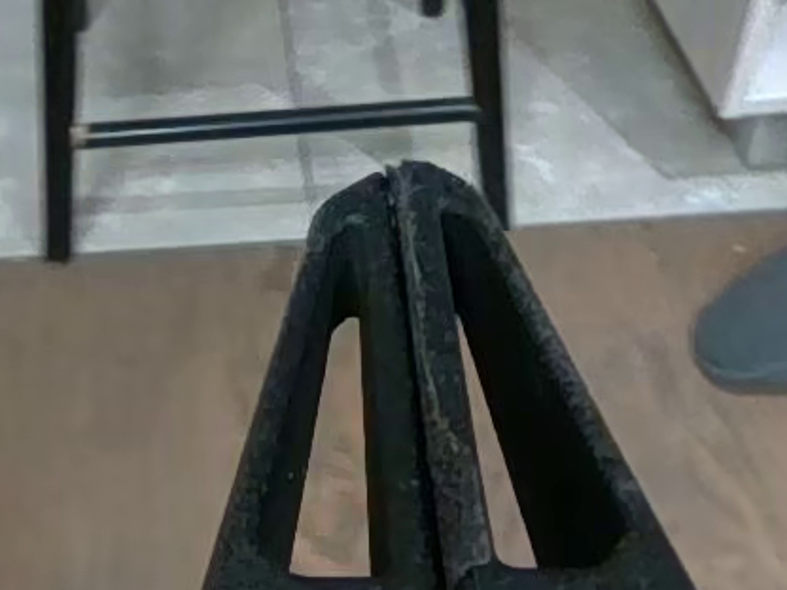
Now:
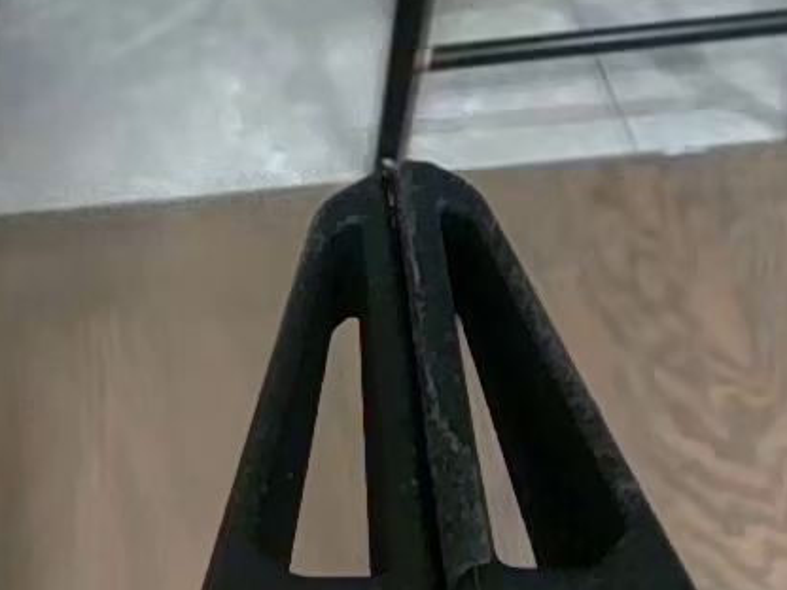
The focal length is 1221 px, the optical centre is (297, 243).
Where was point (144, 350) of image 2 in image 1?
out of view
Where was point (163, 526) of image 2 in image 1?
out of view
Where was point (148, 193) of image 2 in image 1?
out of view
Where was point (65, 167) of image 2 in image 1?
out of view
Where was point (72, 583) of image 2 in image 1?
out of view
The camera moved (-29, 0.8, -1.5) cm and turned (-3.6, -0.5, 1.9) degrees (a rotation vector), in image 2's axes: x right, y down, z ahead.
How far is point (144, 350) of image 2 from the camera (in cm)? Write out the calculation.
Match in image 1: out of view, so can't triangulate
Estimated depth ≈ 100.9 cm
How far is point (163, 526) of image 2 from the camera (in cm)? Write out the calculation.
Match in image 1: out of view, so can't triangulate
Estimated depth ≈ 89.8 cm
